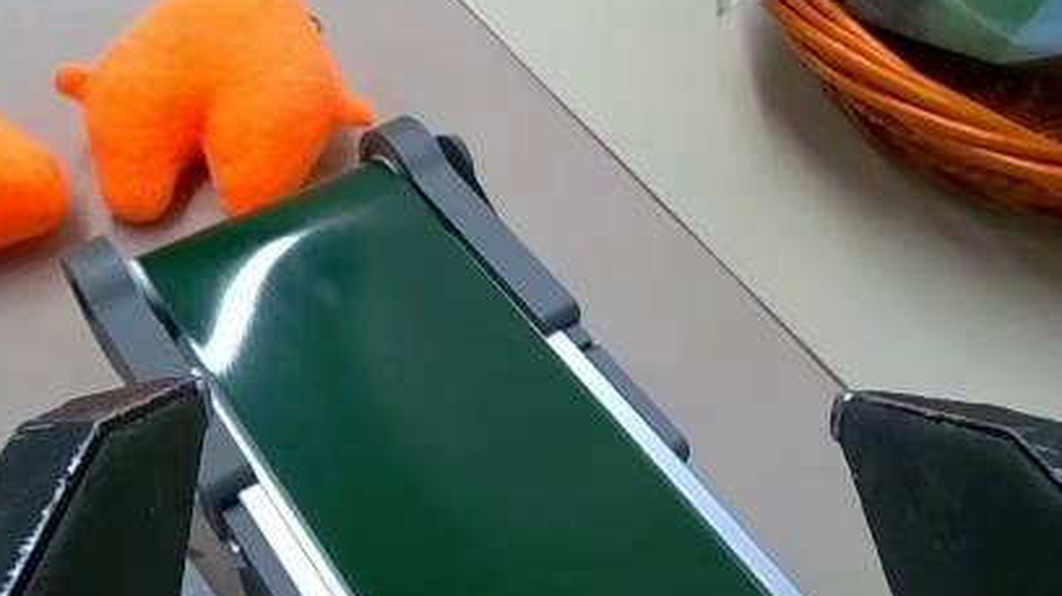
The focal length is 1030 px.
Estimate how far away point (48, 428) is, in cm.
7.7
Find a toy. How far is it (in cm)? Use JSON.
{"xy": [225, 74], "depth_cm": 35.0}
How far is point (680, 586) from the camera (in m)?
0.227
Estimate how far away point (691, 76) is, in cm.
42.2
